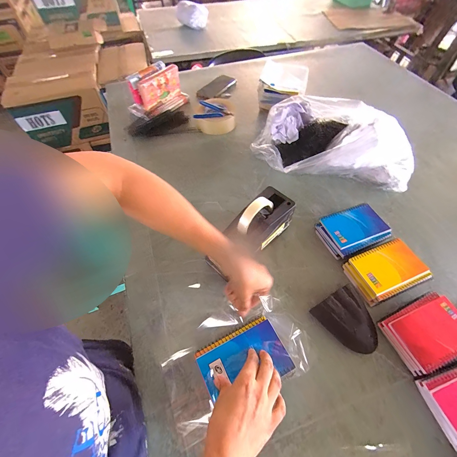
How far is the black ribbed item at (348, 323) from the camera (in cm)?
42.7
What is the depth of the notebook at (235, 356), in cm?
36.4
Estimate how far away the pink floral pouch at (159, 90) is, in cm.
80.0
